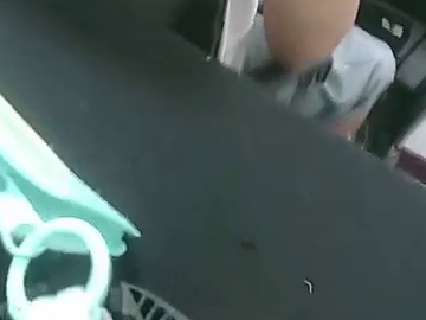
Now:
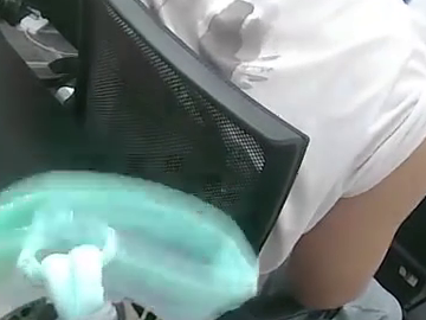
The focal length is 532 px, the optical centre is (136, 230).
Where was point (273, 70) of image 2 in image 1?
out of view
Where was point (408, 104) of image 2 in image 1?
out of view
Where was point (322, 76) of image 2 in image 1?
out of view
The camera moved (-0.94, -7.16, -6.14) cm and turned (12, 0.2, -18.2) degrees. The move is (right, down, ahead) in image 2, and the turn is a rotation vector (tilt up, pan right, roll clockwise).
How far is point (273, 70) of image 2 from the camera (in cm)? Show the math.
Same point in image 1: out of view, so can't triangulate
Depth: about 48.3 cm
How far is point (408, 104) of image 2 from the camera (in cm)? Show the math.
Same point in image 1: out of view, so can't triangulate
Depth: about 47.0 cm
